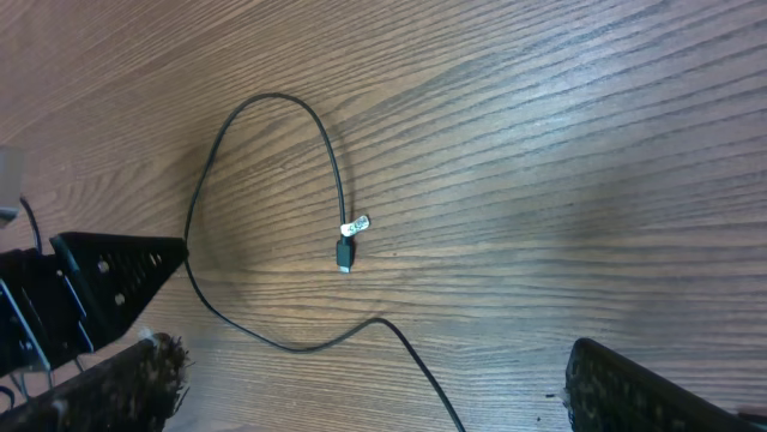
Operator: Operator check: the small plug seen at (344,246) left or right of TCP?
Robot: left
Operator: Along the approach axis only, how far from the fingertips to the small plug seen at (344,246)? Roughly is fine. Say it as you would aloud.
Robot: eight inches
